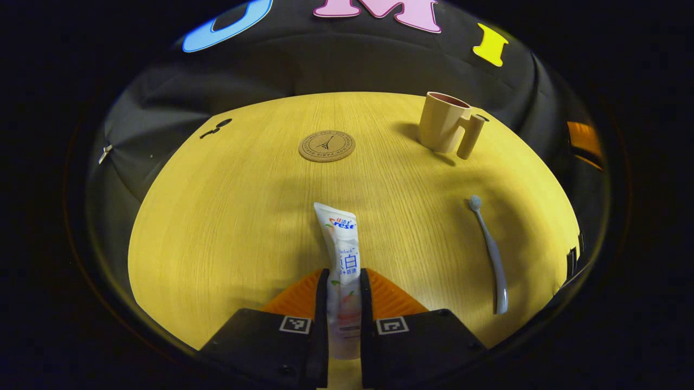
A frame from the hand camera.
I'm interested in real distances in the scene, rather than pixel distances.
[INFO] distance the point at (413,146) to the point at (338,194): 165 millimetres
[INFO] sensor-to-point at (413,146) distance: 263 millimetres
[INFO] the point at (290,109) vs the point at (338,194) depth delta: 159 millimetres
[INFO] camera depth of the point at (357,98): 395 millimetres
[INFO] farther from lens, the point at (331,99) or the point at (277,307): The point at (331,99)
